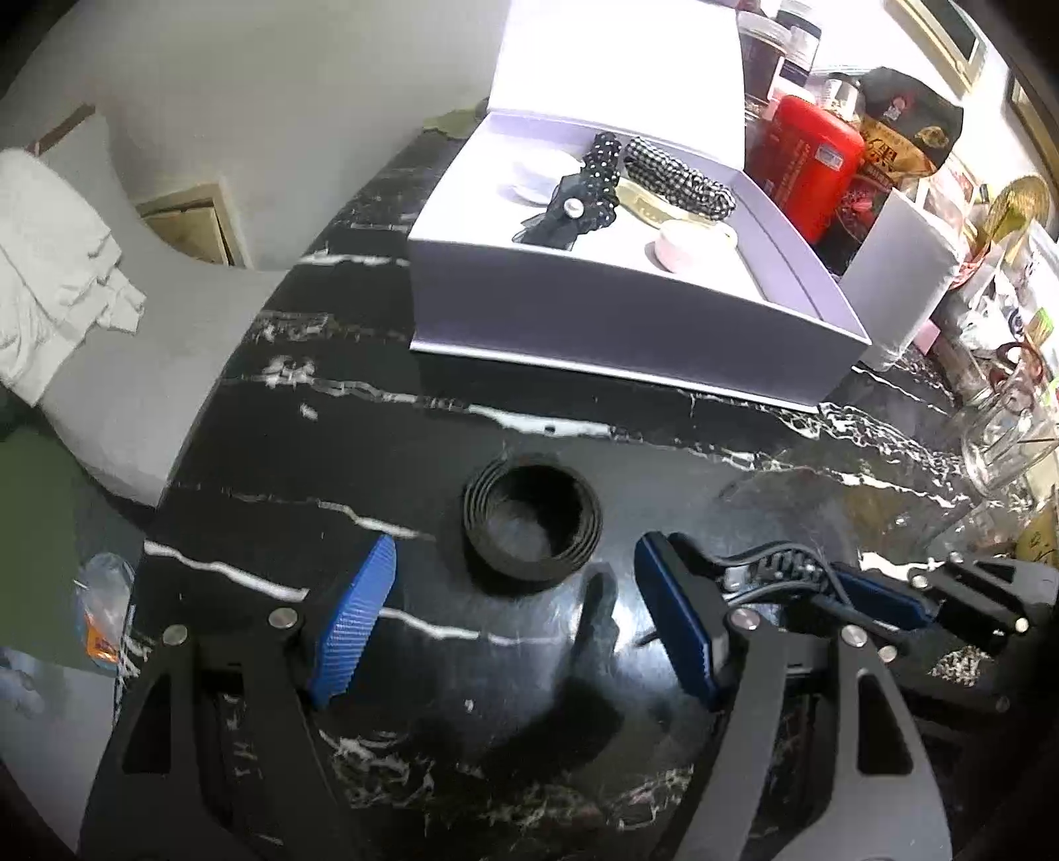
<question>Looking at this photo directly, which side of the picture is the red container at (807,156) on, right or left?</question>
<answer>right</answer>
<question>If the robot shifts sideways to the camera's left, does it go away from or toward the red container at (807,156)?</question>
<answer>away from</answer>
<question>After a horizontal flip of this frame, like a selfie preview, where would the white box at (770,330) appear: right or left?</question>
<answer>left</answer>
